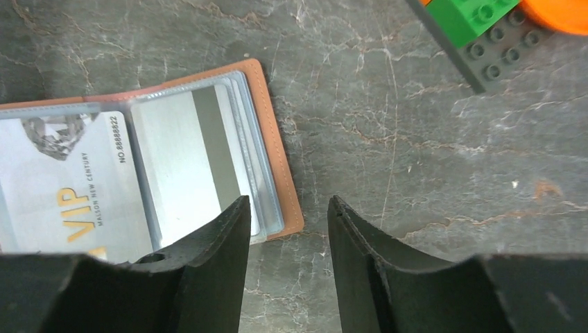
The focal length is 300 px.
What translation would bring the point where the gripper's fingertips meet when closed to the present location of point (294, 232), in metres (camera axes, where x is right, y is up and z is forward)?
(0.003, -0.021, 0.028)

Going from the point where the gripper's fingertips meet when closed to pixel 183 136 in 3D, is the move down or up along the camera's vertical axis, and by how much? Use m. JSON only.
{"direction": "up", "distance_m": 0.034}

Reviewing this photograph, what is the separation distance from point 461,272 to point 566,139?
8.96 inches

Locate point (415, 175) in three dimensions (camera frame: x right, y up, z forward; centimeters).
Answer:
(7.7, -0.5, 18.8)

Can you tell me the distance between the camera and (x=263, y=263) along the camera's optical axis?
0.182m

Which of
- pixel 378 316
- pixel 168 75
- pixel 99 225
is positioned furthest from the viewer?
pixel 168 75

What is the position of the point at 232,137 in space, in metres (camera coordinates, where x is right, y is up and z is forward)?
(-0.033, 0.017, 0.167)

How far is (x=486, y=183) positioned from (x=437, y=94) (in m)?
0.065

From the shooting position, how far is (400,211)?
0.188m

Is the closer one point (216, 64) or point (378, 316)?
point (378, 316)

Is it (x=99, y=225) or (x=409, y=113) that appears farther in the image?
(x=409, y=113)

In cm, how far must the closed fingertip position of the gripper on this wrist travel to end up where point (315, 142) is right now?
4.8

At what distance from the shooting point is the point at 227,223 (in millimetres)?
104

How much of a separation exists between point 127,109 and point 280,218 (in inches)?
4.14

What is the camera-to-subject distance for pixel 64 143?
145mm

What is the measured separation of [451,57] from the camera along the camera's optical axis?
0.187 m

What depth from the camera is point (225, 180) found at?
16.7 cm

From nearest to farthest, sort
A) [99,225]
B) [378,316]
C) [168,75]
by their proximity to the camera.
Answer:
1. [378,316]
2. [99,225]
3. [168,75]

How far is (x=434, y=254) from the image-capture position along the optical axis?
0.190 m

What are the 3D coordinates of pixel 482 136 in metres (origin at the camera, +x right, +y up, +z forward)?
(0.122, 0.020, 0.191)

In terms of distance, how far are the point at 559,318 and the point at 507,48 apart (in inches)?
7.98

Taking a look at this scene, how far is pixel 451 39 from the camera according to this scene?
0.578 ft

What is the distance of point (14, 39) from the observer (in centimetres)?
16.8

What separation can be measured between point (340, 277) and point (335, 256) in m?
0.013

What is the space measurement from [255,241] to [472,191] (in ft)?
0.462

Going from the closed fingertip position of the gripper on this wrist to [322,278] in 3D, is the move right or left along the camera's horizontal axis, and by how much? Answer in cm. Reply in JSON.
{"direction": "right", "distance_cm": 2.0}

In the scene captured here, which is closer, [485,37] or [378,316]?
[378,316]
